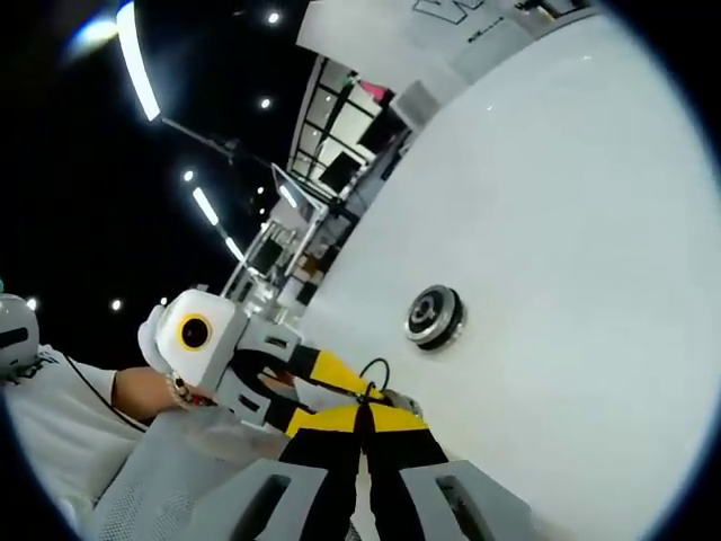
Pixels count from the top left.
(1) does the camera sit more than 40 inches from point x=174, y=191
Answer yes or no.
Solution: yes
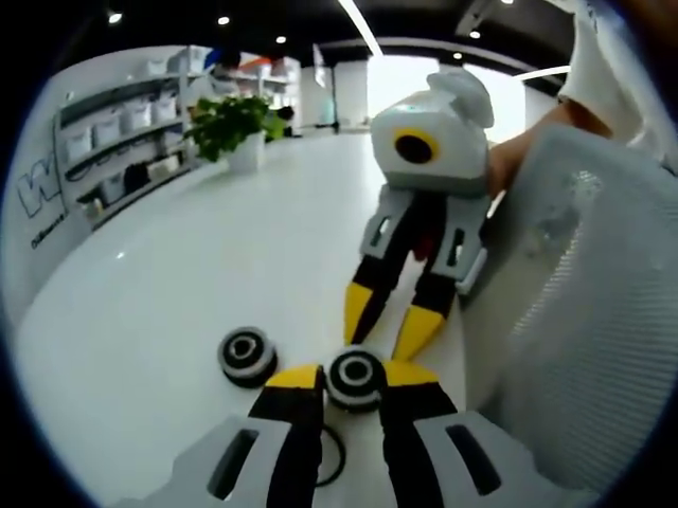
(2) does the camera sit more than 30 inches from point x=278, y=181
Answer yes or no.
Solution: no
